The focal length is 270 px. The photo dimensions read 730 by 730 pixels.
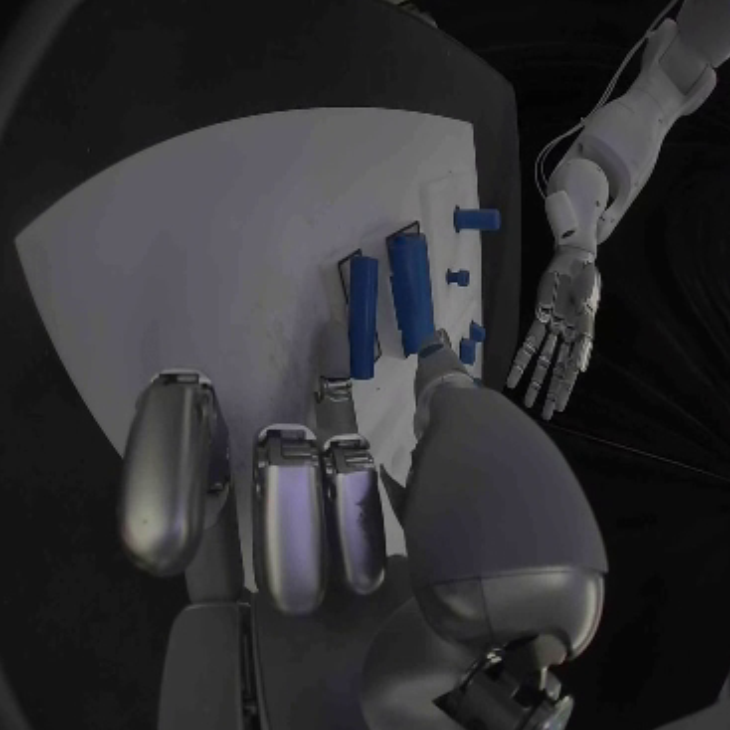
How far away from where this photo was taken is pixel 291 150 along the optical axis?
11.9 cm

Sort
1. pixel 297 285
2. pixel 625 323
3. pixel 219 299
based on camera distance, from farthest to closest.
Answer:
pixel 625 323 → pixel 297 285 → pixel 219 299

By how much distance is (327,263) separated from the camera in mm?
146

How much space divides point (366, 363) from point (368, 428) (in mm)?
65

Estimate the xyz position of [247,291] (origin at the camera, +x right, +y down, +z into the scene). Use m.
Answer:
(-0.053, -0.027, 0.114)

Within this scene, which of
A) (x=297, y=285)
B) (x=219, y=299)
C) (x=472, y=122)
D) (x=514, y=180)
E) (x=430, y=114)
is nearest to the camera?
(x=219, y=299)

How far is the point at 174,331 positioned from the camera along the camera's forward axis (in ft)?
0.30

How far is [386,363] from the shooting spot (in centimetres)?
19.9

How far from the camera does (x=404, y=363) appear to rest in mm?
217

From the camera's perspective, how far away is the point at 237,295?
0.11 meters

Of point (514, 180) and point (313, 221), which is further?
point (514, 180)

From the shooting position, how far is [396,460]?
0.21m

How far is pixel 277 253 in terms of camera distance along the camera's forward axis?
123 millimetres

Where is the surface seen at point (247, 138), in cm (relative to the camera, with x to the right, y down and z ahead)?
(-5.4, -8.3, 10.1)

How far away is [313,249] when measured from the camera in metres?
0.14

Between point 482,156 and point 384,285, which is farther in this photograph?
point 482,156

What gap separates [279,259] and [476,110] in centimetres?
34.4

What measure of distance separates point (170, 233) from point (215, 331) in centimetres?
3.7

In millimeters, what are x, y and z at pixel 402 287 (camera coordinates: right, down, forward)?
(23, -38, 161)

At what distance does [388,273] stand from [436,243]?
0.283 feet

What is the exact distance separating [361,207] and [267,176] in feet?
0.21

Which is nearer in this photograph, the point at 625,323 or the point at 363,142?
the point at 363,142

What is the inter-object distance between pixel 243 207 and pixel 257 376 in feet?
0.20
